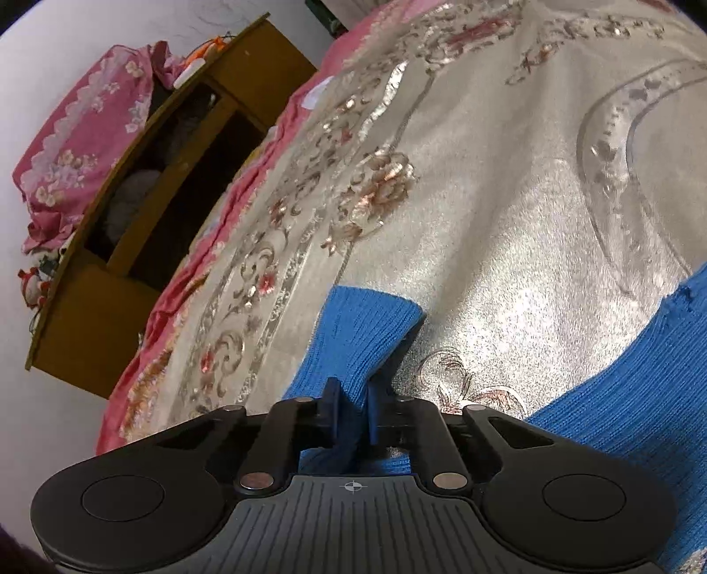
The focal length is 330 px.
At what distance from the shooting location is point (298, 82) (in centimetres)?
96.4

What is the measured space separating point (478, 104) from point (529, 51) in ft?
0.294

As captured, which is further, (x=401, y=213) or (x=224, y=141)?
(x=224, y=141)

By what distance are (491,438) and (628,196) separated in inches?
5.39

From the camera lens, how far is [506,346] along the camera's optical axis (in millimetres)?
128

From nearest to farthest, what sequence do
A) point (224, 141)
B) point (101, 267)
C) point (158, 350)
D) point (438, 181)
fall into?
1. point (438, 181)
2. point (158, 350)
3. point (101, 267)
4. point (224, 141)

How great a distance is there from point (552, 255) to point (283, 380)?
17.9 cm

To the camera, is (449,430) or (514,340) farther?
(514,340)

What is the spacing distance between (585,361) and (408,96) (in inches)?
11.98

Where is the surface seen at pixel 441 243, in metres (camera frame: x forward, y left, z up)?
(0.182, -0.049, 0.036)

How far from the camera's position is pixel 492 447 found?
0.067m

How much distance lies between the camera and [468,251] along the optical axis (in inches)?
6.41

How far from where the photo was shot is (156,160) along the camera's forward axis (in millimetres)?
763

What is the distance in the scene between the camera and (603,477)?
48 mm

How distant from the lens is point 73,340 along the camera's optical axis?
2.181ft

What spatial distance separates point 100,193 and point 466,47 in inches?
34.50

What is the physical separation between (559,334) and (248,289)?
0.259 metres

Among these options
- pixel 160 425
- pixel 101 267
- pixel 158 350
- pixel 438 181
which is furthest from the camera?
pixel 101 267

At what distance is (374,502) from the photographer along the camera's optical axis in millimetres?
54

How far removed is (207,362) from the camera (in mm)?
297

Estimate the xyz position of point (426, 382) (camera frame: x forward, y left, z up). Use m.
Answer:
(0.145, -0.033, -0.035)

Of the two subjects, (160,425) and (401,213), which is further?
(160,425)

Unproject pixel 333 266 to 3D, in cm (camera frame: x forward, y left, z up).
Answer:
(23.6, 1.5, 2.8)
